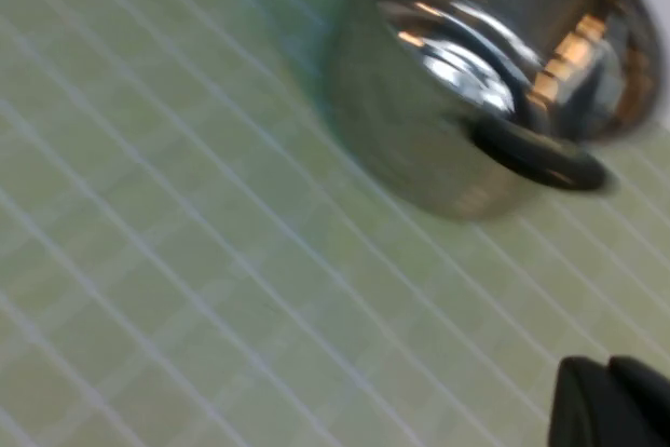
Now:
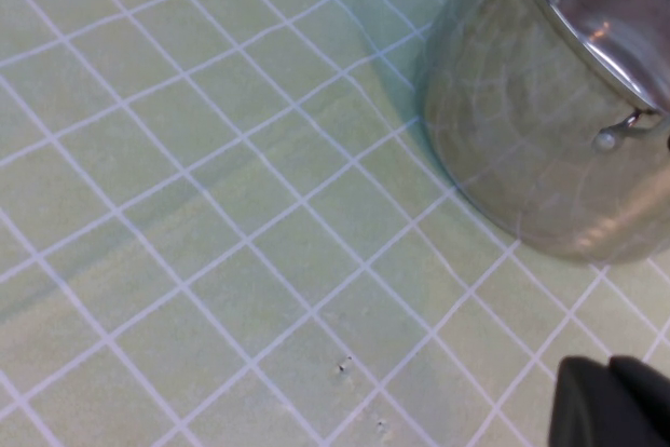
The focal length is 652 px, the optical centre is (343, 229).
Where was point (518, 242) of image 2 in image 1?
[413, 206]
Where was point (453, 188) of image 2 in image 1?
[360, 163]
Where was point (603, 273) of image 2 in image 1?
[480, 228]
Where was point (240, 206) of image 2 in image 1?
[183, 182]
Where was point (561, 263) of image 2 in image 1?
[445, 221]
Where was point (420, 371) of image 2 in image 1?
[324, 305]
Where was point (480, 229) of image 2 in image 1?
[380, 195]
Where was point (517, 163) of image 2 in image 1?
[399, 144]
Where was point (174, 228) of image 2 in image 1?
[131, 200]
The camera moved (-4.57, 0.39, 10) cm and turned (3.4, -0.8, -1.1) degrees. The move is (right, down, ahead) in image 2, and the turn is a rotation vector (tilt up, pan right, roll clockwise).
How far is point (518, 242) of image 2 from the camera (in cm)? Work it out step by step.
Same point in image 1: (413, 206)
Lens distortion: small
Corrected for the turn = (413, 206) rotated by (-3.4, 0.8, 1.1) degrees = (422, 246)
Disparity in x = 422 - 518 = -96 px
Pixels from centre = 422 - 343 = 79 px
Depth = (focal length * move right - pixels from centre * move ahead) / disparity = (652 * (-4.57) - 79 * 10) / (-96) = (-2979.64 - 790) / (-96) = -3769.64 / (-96) = 39.3 cm
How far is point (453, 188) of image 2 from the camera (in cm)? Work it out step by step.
Same point in image 1: (360, 163)
Lens distortion: small
Corrected for the turn = (360, 163) rotated by (-3.4, 0.8, 1.1) degrees = (370, 202)
Disparity in x = 370 - 453 = -83 px
Pixels from centre = 370 - 343 = 27 px
Depth = (focal length * move right - pixels from centre * move ahead) / disparity = (652 * (-4.57) - 27 * 10) / (-83) = (-2979.64 - 270) / (-83) = -3249.64 / (-83) = 39.2 cm
